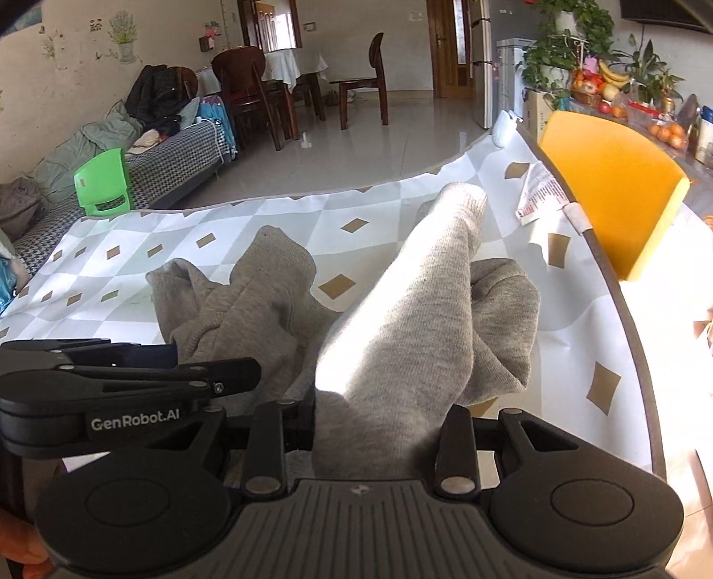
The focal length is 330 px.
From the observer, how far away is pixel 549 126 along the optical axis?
41.2cm

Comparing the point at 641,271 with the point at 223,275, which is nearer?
the point at 641,271

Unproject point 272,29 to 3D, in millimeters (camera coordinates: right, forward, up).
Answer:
(-1173, 3238, 3856)

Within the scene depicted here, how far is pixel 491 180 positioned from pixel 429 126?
7.285 feet

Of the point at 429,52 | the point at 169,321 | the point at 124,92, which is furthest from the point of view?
the point at 429,52

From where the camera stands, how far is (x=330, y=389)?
0.096 m

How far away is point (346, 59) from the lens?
348.3 cm

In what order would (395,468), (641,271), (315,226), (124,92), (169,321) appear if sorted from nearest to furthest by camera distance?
(395,468) → (169,321) → (641,271) → (315,226) → (124,92)

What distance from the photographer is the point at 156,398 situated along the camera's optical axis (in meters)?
0.095

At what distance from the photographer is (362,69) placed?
3.511 metres

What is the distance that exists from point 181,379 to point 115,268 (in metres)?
0.817

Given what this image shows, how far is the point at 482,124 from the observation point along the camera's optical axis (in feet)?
7.206

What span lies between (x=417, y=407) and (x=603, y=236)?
1.291ft

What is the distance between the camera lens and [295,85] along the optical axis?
210.5 centimetres

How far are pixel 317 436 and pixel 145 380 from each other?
2.78 inches

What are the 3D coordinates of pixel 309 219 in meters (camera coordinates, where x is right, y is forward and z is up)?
(-0.103, 0.688, 0.191)

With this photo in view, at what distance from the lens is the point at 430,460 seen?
0.080 metres

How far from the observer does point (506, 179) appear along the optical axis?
50.0 cm

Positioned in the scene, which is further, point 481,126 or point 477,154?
point 481,126

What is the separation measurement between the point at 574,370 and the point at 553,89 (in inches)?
64.21

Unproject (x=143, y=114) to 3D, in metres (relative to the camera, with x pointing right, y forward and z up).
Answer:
(-1.363, 1.510, 1.237)

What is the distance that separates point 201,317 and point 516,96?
6.933 feet

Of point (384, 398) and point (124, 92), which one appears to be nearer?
point (384, 398)
